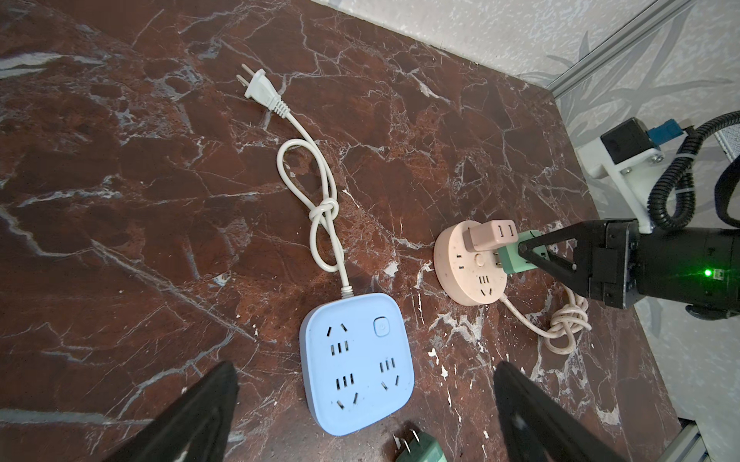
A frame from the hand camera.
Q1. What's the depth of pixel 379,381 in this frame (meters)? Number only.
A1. 0.230

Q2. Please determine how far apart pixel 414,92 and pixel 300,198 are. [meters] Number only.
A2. 0.266

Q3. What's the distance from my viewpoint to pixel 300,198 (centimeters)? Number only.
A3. 27.2

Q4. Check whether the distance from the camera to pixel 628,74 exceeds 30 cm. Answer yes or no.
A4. Yes

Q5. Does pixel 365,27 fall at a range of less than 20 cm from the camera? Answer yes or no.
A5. No

